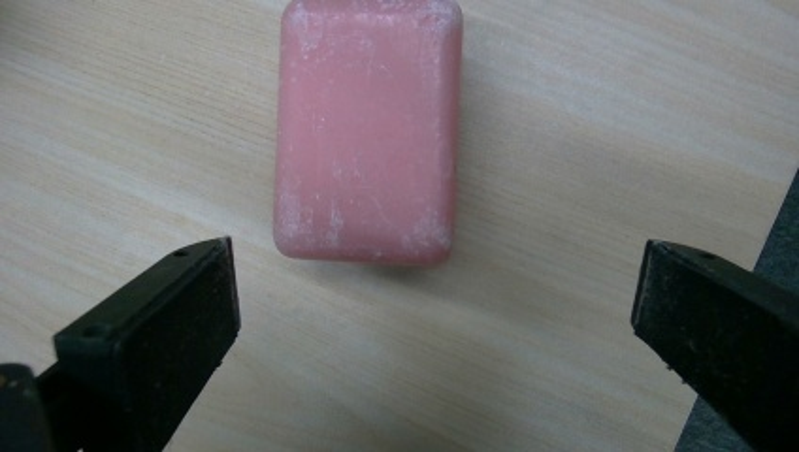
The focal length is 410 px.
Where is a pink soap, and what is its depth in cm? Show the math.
Position in the image: (370, 51)
Edges: (279, 126), (456, 133)
Size in the image = sqrt((456 - 279)^2 + (133 - 126)^2) = 177 px
Physical size ≈ 5.0 cm
Depth = focal length * physical size / size in the image = 410 * 5.0 / 177 = 11.6 cm
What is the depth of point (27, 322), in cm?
16.2
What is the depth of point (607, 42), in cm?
13.4
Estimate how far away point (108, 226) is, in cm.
15.7
